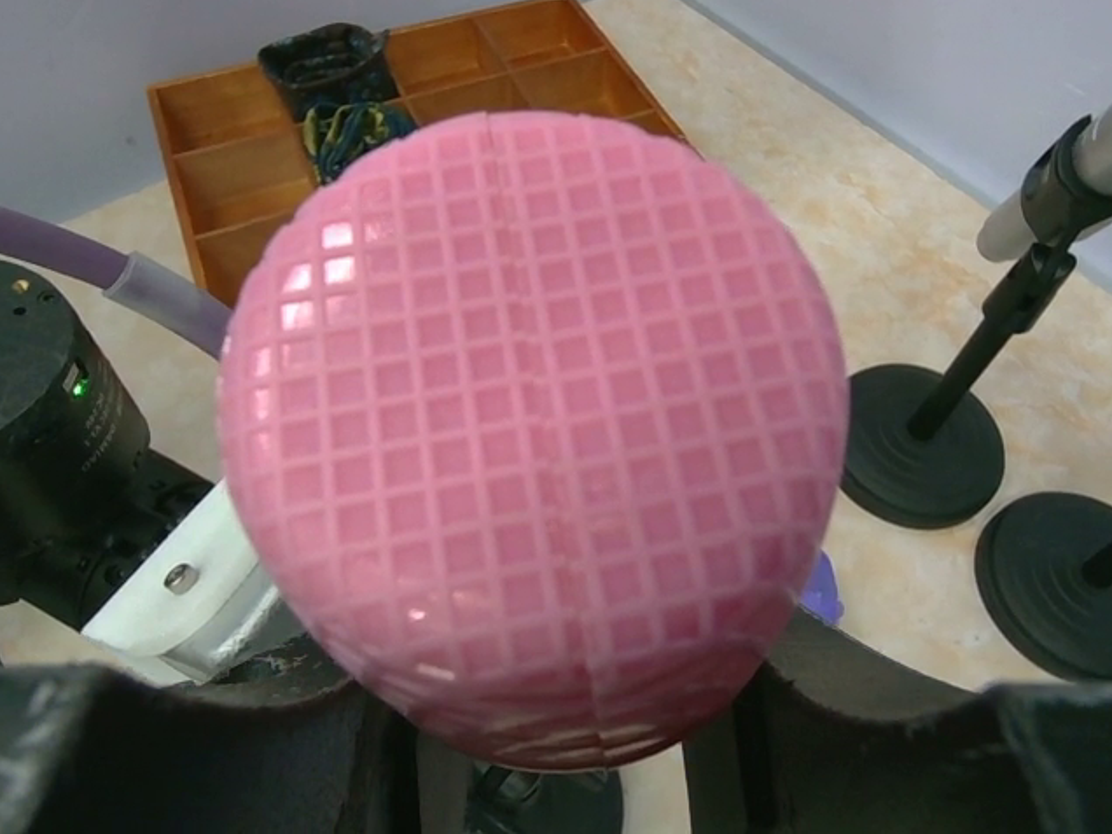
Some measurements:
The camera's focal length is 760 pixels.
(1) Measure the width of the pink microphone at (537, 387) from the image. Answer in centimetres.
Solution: around 5.4 centimetres
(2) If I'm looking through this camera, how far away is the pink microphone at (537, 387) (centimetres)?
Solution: around 5.8 centimetres
